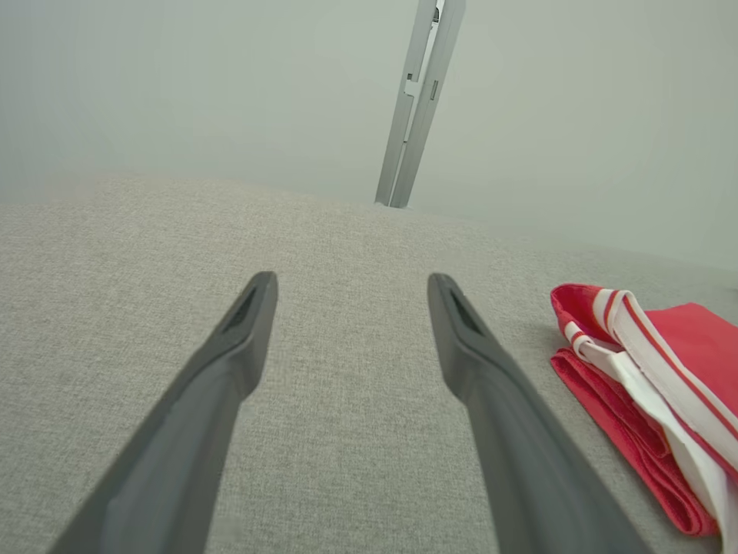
The z-distance from the camera to the spot at pixel (203, 138) is 71.7 cm.
The z-distance from the camera to the garment at (709, 400) is 22.3 cm.
The z-distance from the camera to the spot at pixel (64, 510) is 15.4 cm.
The z-distance from the camera to the spot at pixel (392, 403) is 23.2 cm.
The z-distance from the camera to the spot at pixel (236, 365) is 7.6 cm.
